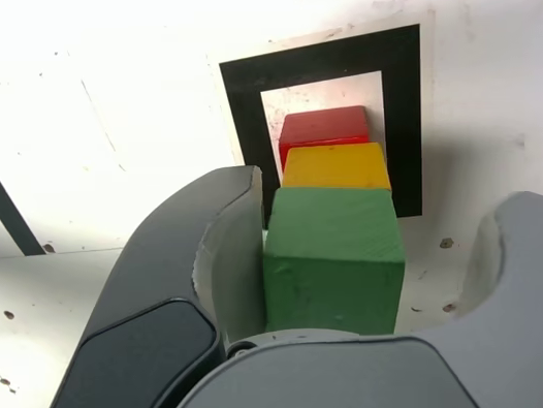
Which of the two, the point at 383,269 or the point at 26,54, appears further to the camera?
the point at 26,54

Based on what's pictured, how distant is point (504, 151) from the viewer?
21.4cm

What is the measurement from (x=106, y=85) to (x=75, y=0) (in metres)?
0.043

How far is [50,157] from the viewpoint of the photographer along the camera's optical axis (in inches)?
9.80

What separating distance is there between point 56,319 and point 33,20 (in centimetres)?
24.4

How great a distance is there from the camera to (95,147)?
0.792ft

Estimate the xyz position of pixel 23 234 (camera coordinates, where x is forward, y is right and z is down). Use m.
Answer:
(0.288, -0.183, 0.023)

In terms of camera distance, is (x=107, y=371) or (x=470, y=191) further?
(x=470, y=191)

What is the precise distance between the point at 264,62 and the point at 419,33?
7.4 centimetres

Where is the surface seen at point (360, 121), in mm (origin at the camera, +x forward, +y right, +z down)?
(192, 42, -39)

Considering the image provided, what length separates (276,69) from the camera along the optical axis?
205mm

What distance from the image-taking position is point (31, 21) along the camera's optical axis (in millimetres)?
205

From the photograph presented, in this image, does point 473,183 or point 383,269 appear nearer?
point 383,269

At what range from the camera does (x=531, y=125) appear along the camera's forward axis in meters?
0.206

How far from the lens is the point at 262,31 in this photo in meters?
0.196

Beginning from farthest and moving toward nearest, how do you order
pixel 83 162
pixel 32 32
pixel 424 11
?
pixel 83 162, pixel 32 32, pixel 424 11

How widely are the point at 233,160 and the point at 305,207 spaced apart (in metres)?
0.112

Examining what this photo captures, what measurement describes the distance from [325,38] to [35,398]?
0.456 metres

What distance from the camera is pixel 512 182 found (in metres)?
0.223

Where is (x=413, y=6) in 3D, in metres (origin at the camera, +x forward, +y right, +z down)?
(0.183, 0.064, -0.089)

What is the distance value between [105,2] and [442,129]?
0.597ft

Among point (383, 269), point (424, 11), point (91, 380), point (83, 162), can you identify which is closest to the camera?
point (91, 380)

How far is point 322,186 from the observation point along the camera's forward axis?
0.149 metres
